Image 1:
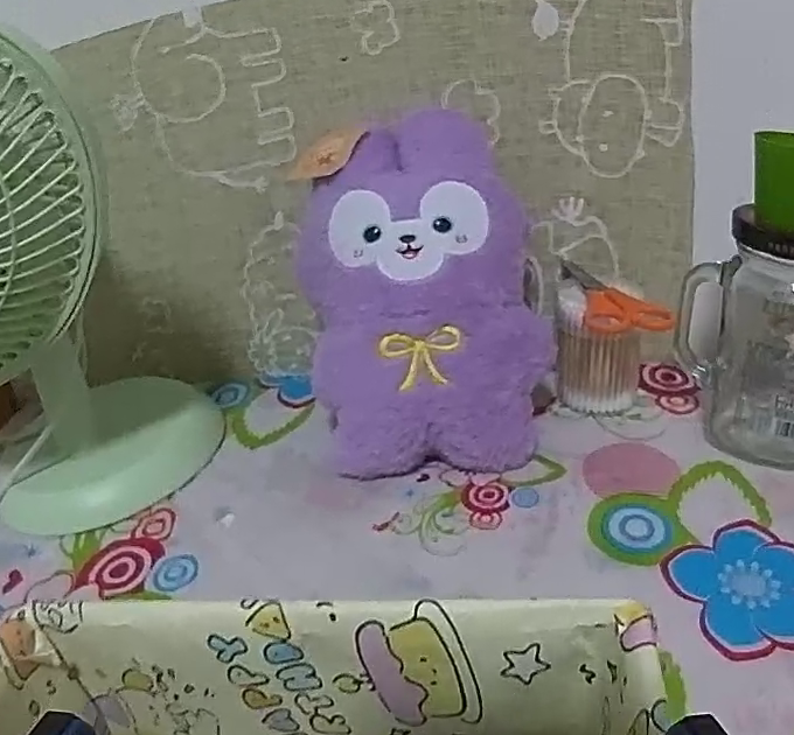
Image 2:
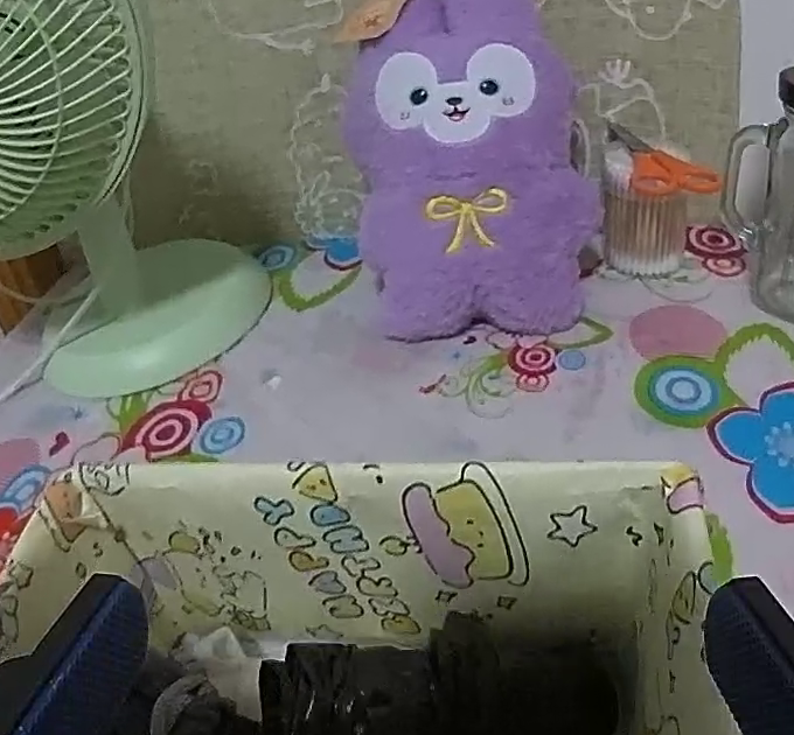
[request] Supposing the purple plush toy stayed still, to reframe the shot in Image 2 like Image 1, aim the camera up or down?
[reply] up
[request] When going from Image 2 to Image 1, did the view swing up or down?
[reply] up
